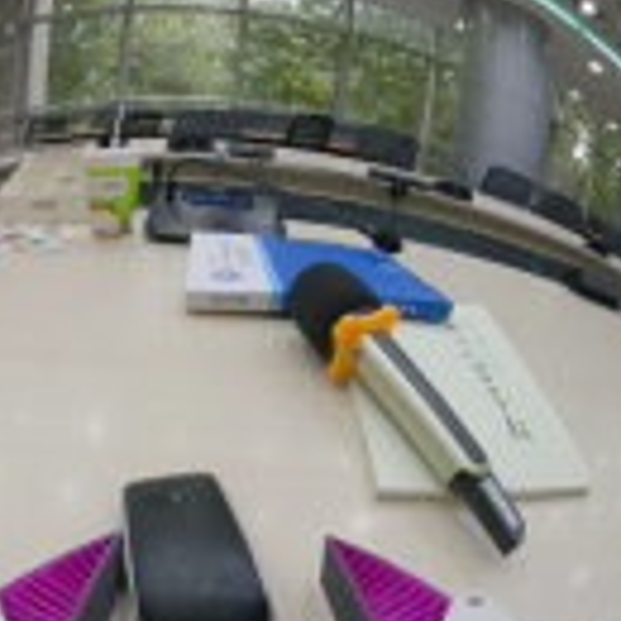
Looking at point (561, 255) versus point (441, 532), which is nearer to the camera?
point (441, 532)

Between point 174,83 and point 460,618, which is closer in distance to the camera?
point 460,618

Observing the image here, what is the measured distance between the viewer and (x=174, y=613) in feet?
0.40

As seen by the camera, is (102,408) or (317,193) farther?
(317,193)

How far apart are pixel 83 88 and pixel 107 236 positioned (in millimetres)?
5224

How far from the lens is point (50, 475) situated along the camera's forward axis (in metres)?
0.20

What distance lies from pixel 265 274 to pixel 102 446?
0.857 feet

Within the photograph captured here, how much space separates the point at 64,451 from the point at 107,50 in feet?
18.45

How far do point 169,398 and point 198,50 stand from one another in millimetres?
5395

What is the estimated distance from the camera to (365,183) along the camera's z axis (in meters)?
1.73

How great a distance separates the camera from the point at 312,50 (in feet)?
15.24

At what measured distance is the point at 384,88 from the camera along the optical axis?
16.530 feet

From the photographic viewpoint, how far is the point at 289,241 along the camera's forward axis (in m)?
0.58

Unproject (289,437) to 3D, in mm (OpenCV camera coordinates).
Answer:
(-13, 84, 271)

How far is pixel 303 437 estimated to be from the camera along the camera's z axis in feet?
0.90

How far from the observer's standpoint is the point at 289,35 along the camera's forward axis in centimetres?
449.5

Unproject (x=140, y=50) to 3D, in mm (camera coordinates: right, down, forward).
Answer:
(-1844, -3403, 4165)

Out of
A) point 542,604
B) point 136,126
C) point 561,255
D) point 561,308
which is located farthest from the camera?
point 136,126

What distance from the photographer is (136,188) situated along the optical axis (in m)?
0.54

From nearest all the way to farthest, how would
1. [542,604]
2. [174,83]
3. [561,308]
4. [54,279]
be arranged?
[542,604] → [54,279] → [561,308] → [174,83]

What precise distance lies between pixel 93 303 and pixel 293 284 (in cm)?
20.7

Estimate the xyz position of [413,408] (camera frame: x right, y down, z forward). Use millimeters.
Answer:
(69, 61, 265)

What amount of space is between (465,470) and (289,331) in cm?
22.3
